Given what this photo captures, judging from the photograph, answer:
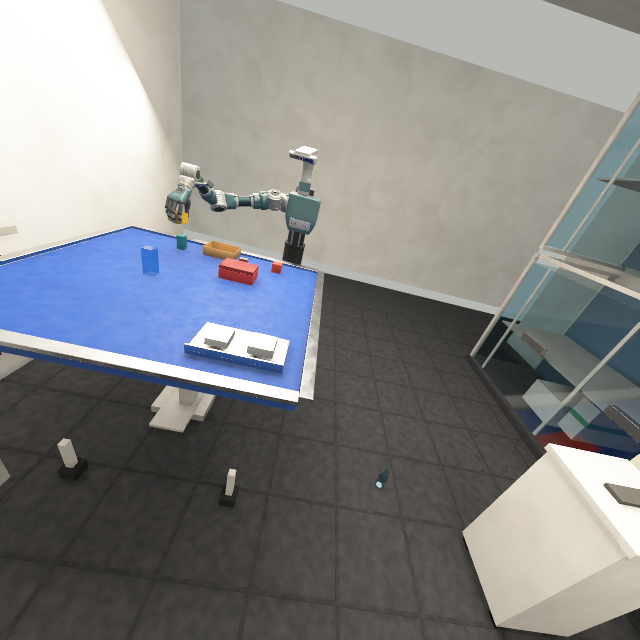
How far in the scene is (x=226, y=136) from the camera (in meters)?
3.88

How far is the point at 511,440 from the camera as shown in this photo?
2049 millimetres

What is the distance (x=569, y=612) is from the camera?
37.80 inches

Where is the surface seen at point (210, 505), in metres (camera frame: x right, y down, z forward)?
(-0.503, 0.853, 1.227)

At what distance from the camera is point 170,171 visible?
2.62 meters

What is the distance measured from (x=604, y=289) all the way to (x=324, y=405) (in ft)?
9.29

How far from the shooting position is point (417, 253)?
4.58 metres

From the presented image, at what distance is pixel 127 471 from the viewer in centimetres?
126.5

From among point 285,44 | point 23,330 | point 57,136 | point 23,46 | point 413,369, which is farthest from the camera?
point 285,44

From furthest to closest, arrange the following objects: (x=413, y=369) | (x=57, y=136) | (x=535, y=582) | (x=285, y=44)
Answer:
1. (x=285, y=44)
2. (x=413, y=369)
3. (x=57, y=136)
4. (x=535, y=582)

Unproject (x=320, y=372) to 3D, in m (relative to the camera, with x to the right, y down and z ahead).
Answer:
(0.004, 0.434, 2.207)

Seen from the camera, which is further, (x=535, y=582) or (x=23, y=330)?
(x=535, y=582)

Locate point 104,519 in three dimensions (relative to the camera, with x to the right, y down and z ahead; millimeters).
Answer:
(-886, 820, 1098)

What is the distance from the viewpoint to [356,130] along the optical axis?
377.9cm

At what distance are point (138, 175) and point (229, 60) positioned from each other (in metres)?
2.55

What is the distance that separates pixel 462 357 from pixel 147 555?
303.8 cm

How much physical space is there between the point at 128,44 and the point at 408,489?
3.39m

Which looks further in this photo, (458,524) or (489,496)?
(489,496)

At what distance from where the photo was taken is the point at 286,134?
3.84m

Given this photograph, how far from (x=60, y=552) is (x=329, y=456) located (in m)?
1.18

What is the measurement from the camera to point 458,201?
13.658 feet

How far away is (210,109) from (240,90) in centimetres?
49.7
